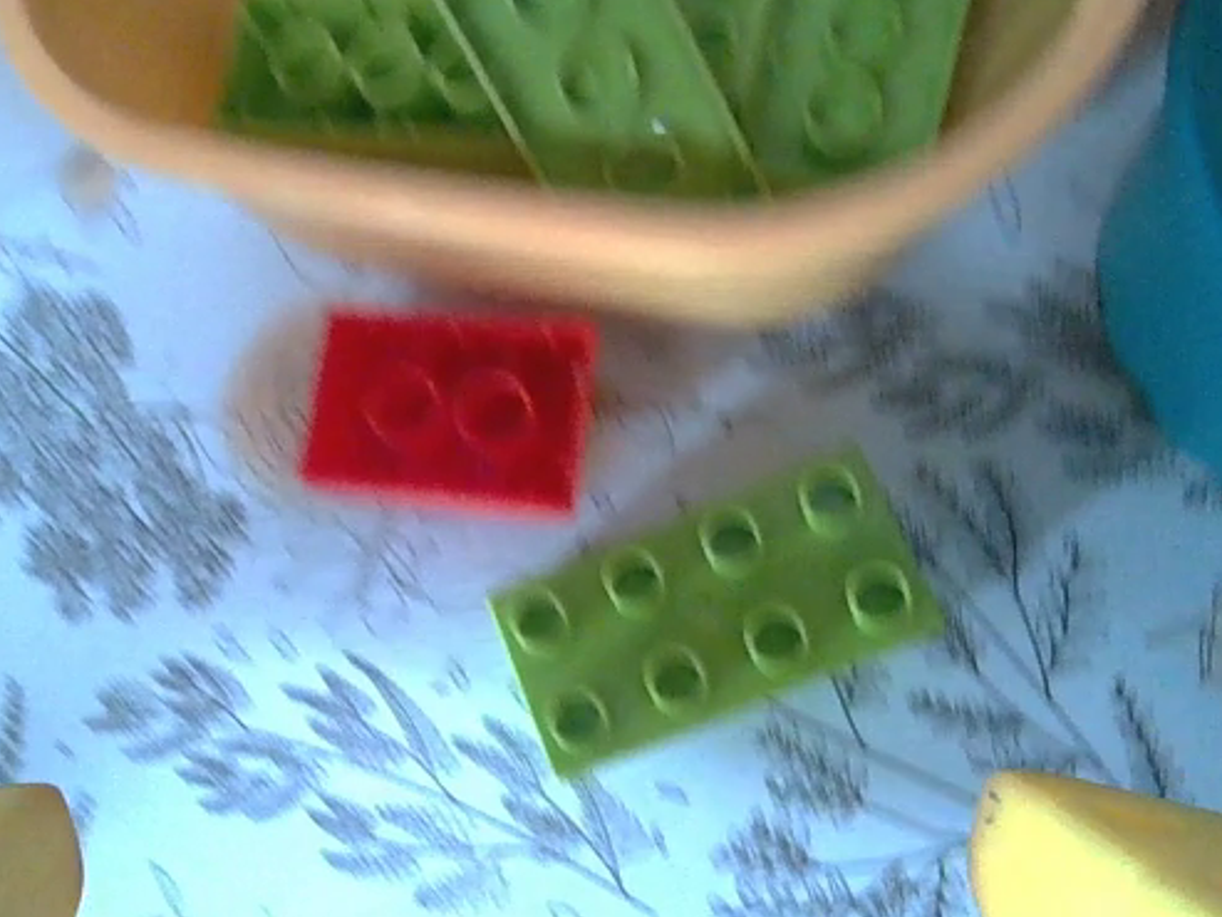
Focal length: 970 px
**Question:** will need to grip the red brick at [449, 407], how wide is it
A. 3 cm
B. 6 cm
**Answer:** A

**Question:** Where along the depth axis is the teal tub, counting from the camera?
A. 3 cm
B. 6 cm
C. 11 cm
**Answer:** C

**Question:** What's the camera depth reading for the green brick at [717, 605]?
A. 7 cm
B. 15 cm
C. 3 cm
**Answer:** B

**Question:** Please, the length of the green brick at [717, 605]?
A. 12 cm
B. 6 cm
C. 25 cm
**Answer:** B

